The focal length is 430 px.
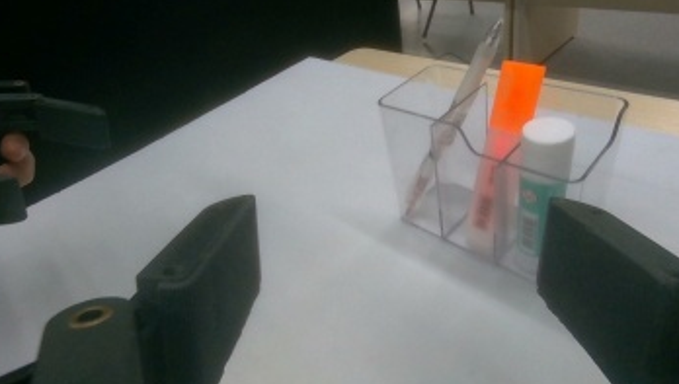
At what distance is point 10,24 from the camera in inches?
26.22

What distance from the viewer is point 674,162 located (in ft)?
1.019

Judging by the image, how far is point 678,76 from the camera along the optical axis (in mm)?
1597

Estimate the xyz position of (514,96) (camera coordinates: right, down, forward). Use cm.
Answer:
(10.2, -5.6, 24.3)

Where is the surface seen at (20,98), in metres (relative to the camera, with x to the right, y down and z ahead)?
(-0.188, -0.055, 0.258)

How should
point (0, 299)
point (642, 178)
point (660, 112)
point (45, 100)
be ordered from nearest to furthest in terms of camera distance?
1. point (45, 100)
2. point (642, 178)
3. point (0, 299)
4. point (660, 112)

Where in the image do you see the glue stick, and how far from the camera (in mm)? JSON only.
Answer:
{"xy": [541, 184], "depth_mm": 209}

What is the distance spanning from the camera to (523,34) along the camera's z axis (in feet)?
5.645

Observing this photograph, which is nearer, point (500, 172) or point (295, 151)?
point (500, 172)

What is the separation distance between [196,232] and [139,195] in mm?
398

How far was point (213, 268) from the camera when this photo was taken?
0.072 meters

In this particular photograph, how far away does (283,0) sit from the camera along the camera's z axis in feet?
3.329

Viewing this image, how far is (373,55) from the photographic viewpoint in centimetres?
65.0

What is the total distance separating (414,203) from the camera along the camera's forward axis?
11.90 inches

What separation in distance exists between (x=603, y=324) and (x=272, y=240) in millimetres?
285

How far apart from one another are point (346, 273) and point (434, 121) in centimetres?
12.3

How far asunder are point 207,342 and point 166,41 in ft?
2.937
